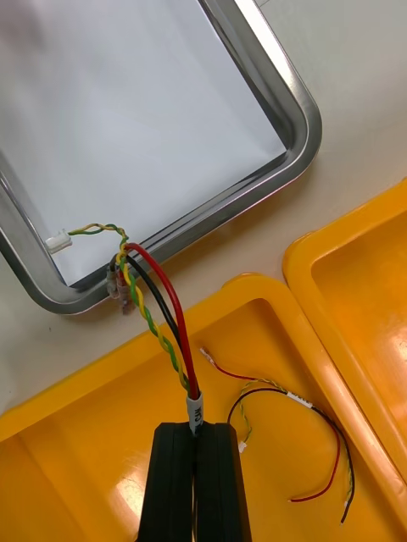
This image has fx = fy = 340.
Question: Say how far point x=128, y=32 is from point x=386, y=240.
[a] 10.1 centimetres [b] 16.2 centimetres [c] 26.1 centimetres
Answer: [c]

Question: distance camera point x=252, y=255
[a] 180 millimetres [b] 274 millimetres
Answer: [b]

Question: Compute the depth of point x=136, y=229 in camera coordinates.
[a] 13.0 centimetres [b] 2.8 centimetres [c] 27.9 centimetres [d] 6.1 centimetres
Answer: [c]

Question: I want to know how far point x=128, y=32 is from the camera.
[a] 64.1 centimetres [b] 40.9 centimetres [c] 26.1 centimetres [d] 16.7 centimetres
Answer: [c]

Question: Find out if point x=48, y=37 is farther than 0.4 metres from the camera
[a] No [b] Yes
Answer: [a]

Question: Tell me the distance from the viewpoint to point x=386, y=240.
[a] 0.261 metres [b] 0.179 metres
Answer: [a]

